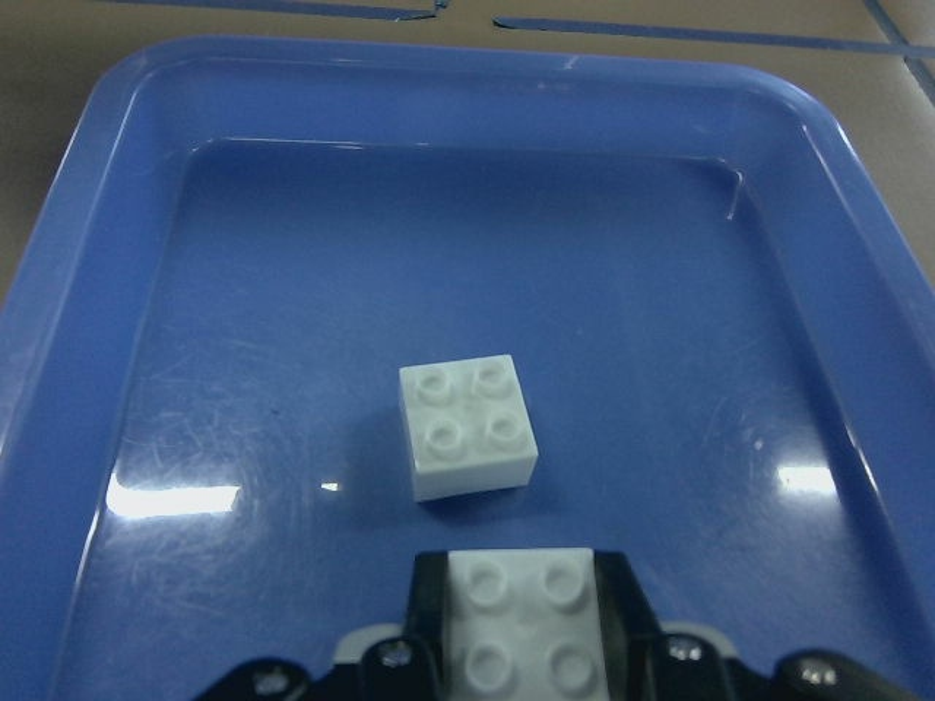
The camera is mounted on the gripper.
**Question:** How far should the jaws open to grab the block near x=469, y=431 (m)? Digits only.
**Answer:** 0.032

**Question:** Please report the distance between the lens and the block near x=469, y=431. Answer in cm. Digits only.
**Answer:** 17.6

